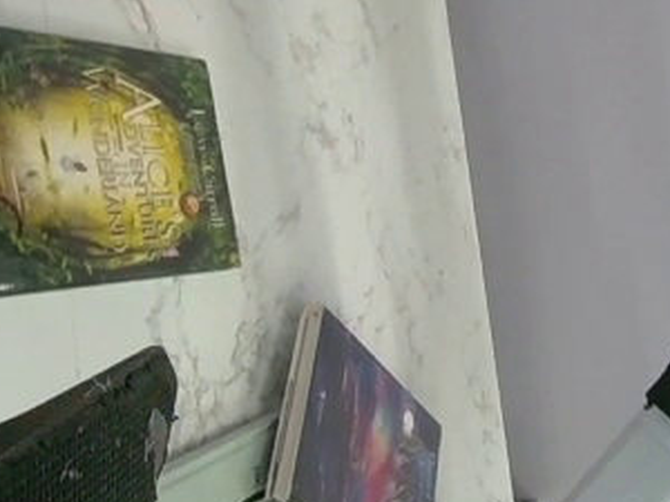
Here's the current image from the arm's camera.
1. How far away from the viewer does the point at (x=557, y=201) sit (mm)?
932mm.
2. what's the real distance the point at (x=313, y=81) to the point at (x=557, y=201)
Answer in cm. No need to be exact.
32cm.
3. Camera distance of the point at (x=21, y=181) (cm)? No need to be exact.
50cm.
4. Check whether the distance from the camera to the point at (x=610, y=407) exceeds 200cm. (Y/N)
N.
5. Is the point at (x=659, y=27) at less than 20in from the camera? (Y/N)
N.
